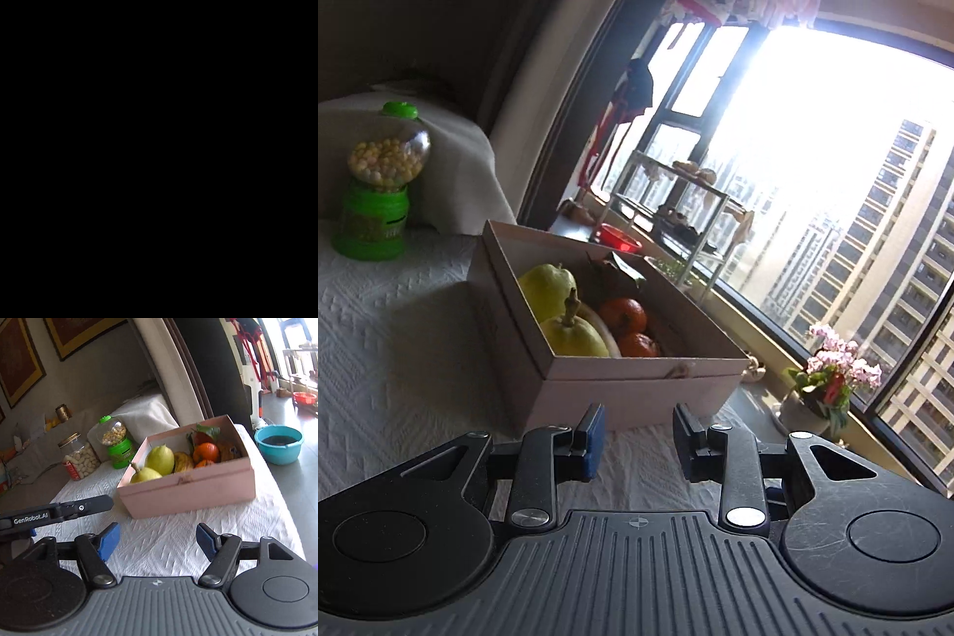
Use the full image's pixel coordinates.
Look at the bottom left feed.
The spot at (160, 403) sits 56 cm from the camera.
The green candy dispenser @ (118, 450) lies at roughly 50 cm from the camera.
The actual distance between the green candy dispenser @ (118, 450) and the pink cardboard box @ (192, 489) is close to 31 cm.
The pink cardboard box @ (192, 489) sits 25 cm from the camera.
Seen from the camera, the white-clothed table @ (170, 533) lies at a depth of 25 cm.
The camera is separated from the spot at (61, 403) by 139 cm.
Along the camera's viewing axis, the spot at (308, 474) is 88 cm out.
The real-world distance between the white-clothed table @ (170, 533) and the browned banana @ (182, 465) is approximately 13 cm.
